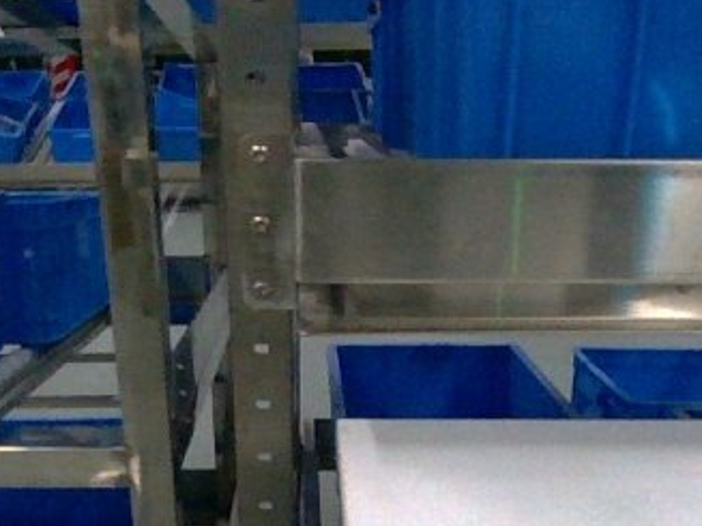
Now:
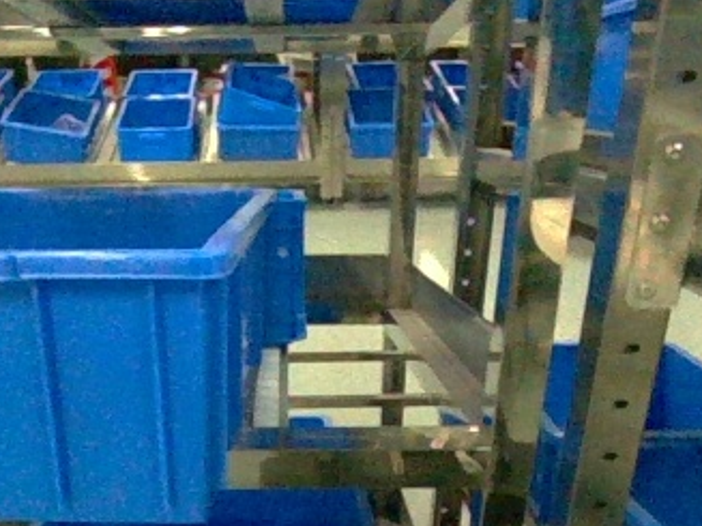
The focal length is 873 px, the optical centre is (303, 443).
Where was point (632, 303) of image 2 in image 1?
[250, 303]
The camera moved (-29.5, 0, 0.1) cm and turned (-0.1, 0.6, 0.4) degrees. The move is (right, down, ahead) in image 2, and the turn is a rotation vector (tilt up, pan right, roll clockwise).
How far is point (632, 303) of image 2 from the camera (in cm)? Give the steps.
Same point in image 1: (250, 303)
Lens distortion: small
Corrected for the turn = (250, 303) rotated by (0.1, -0.6, -0.4) degrees = (240, 302)
Parallax in x = 240 - 632 = -392 px
Pixels from centre = 240 - 303 = -63 px
Depth = (focal length × move right - pixels from centre × move ahead) / parallax = (873 × (-29.5) - (-63) × 0.1) / (-392) = (-25753.5 - (-6.3)) / (-392) = -25747.2 / (-392) = 65.7 cm
